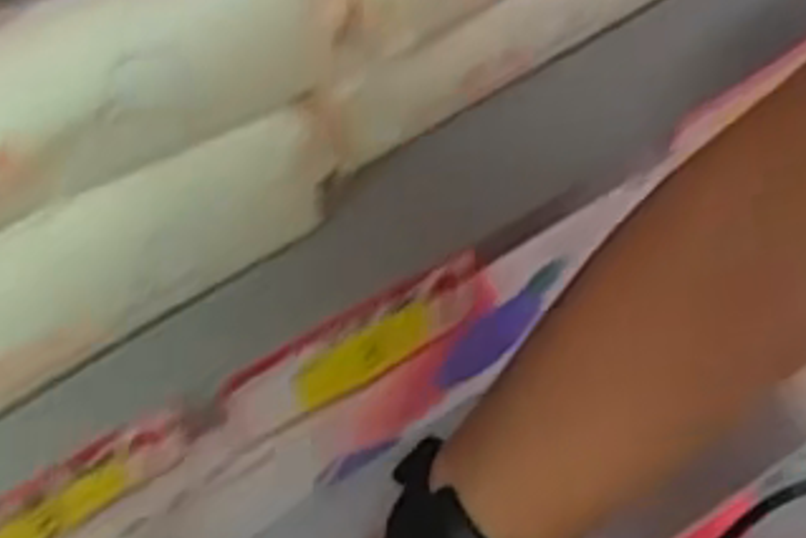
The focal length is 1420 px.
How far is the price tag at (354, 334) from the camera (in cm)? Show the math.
Edge pixels: (219, 425), (484, 277)
Physical span ~ 9.2 cm
Span in pixels = sqrt((484 - 219)**2 + (425 - 277)**2) = 304 px
Depth = focal length * physical span / span in pixels = 1420 * 9.2 / 304 = 43.0 cm
